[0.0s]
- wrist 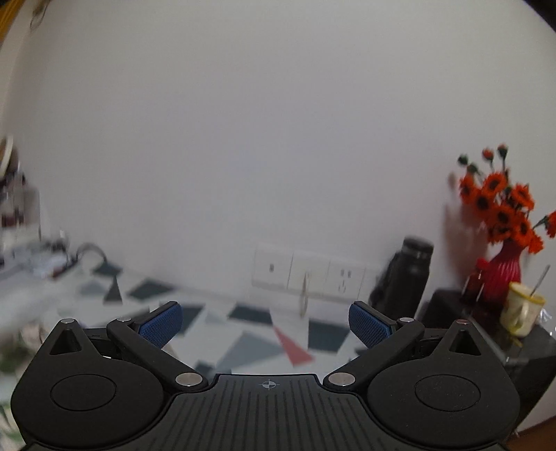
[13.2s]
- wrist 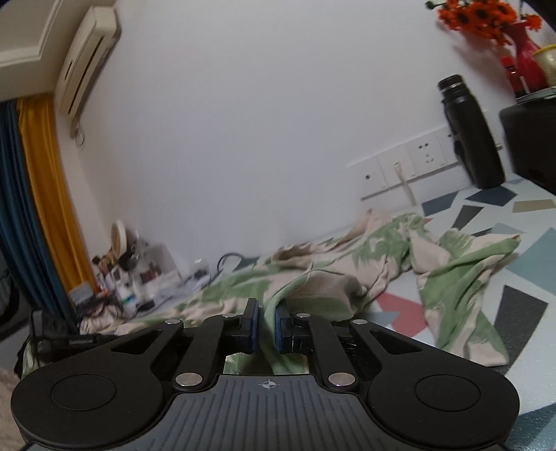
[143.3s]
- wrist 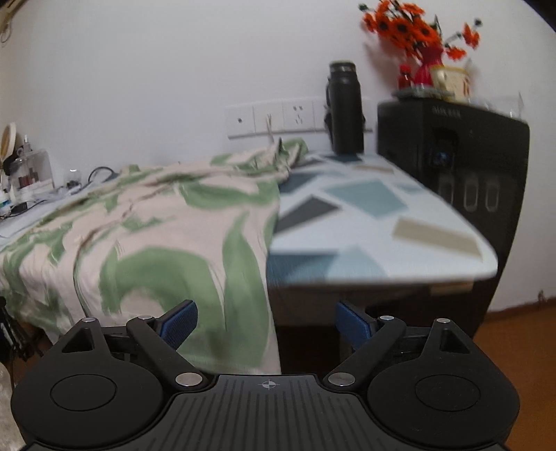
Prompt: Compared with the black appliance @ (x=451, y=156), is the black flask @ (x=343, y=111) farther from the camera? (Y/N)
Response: Y

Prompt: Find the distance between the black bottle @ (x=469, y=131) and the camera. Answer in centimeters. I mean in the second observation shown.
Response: 38.8

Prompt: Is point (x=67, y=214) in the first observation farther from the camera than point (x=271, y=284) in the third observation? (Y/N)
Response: Y

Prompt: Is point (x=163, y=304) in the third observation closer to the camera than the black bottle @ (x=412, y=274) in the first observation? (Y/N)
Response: Y

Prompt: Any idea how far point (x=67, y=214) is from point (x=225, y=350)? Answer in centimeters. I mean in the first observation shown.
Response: 68.5

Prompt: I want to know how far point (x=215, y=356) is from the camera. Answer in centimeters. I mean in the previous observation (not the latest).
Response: 6.9

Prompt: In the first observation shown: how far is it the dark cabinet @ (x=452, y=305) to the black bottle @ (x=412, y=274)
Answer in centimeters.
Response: 12.4

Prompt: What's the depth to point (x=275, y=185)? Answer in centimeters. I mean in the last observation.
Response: 37.0

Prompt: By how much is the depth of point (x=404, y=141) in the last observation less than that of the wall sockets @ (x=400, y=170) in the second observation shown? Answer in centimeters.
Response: 12.2

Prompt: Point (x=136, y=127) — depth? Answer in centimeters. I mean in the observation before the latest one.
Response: 103.7

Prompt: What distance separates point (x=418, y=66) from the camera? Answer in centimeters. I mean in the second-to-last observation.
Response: 45.6

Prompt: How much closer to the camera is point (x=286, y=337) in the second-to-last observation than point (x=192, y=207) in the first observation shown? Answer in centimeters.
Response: 51.1

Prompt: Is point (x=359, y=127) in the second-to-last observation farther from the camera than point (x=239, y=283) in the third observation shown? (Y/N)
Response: Y

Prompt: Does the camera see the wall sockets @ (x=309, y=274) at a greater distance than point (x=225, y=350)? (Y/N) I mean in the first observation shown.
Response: Y

